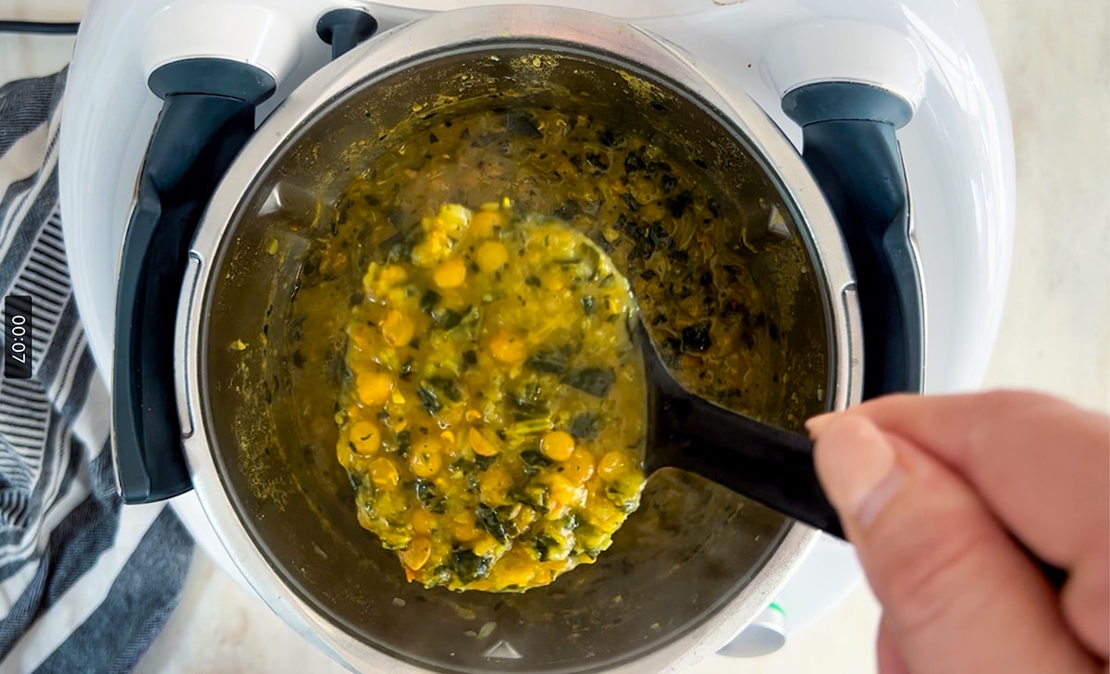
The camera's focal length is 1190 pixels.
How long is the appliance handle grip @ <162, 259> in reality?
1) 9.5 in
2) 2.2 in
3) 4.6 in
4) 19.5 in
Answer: 3
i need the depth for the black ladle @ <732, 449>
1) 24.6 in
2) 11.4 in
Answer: 2
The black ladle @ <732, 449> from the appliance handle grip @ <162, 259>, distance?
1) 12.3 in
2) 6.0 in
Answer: 2
